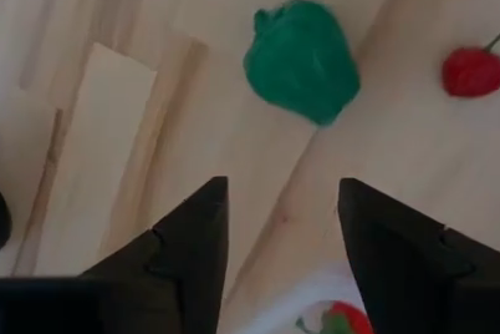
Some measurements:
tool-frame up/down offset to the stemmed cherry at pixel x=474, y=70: Up: 0.02 m
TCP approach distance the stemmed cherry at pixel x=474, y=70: 0.08 m
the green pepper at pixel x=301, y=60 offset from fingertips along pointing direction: 0.07 m
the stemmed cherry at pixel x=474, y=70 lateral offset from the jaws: Right: 0.09 m
